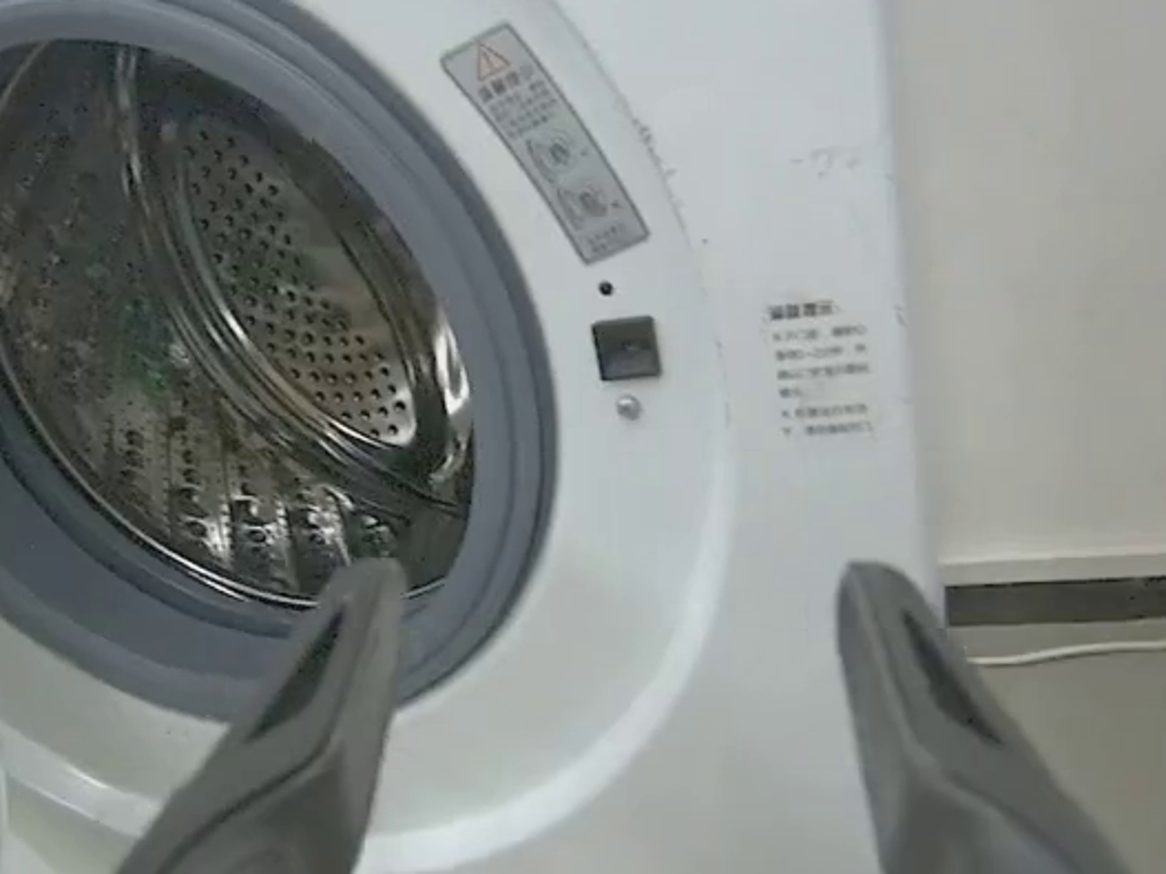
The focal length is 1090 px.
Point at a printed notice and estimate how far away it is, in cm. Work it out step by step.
Pixel: (817, 337)
Edge pixels: (817, 300), (824, 440)
Size in the image = √((824 − 817)² + (440 − 300)²) = 140 px
Physical size ≈ 4.5 cm
Depth = focal length × physical size / size in the image = 1090 × 4.5 / 140 = 35.0 cm
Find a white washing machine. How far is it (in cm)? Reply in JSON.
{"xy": [423, 226], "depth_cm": 37.1}
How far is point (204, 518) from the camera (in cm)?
64.4
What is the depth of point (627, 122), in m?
0.34
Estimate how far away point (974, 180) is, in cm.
79.4
